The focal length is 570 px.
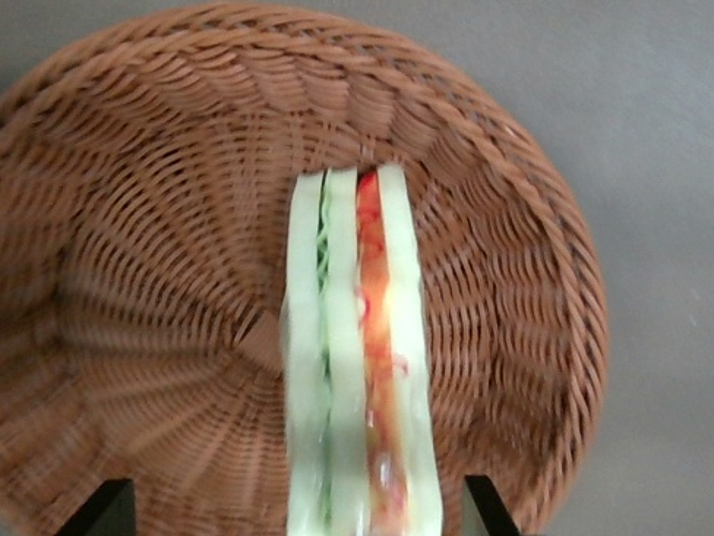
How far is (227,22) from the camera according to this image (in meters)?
0.200

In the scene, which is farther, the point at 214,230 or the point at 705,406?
the point at 705,406

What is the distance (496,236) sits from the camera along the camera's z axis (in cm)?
24.3

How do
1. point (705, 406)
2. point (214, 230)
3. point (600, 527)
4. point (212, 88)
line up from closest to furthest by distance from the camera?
point (212, 88), point (214, 230), point (705, 406), point (600, 527)

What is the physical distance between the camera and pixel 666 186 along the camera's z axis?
260 mm

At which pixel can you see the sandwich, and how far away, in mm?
(296, 491), 193 mm

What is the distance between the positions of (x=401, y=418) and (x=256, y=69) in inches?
5.50

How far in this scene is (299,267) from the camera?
0.687 ft

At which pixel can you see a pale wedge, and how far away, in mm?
(353, 375), 195 mm

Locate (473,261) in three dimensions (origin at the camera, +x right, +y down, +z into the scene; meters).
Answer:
(0.053, -0.003, 0.257)

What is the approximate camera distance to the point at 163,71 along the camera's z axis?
21.5 cm

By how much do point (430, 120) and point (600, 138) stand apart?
93 mm

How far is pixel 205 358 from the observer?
27.5 cm

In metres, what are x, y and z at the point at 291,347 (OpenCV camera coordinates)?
(-0.023, 0.028, 0.202)

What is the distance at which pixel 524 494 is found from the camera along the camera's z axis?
9.90 inches

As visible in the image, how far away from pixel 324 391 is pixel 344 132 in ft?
0.356

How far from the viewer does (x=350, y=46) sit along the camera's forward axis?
7.90 inches

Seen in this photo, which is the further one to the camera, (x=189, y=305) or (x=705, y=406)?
(x=705, y=406)

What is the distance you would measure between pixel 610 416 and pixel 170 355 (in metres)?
0.228
